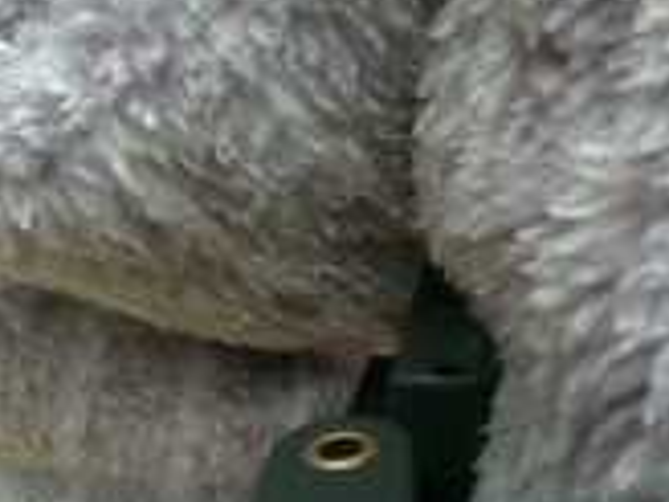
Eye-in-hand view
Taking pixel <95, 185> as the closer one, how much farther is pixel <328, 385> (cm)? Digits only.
2.2
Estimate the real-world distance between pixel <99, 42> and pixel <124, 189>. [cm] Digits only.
1.4
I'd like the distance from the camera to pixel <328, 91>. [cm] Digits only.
8.6
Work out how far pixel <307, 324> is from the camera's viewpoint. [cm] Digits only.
10.1
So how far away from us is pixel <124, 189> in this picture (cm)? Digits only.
9.1
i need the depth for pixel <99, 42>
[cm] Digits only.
9.0
